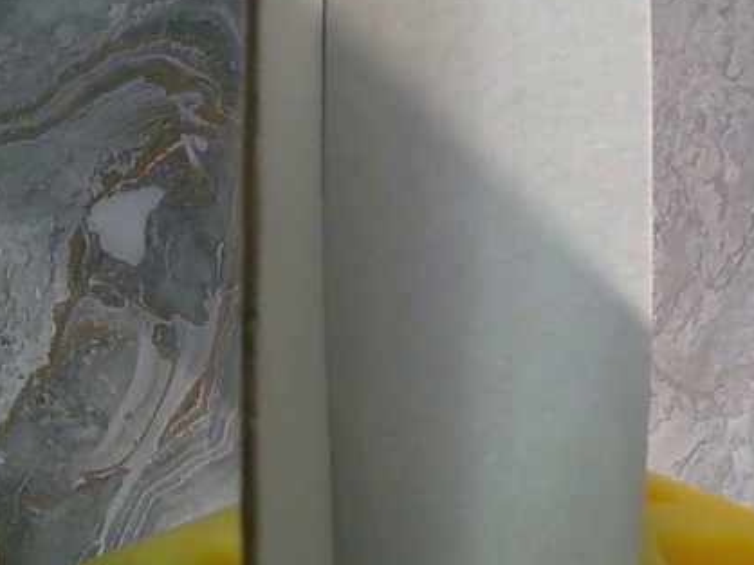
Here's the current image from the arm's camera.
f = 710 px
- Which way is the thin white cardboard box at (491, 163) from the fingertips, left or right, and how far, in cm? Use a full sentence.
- The off-center distance of the thin white cardboard box at (491, 163) from the gripper centerline is 0.1 cm to the right.
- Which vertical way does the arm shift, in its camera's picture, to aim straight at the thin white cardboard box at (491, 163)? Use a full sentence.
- Per the wrist feed, pointing the jaws at the thin white cardboard box at (491, 163) needs a move up.
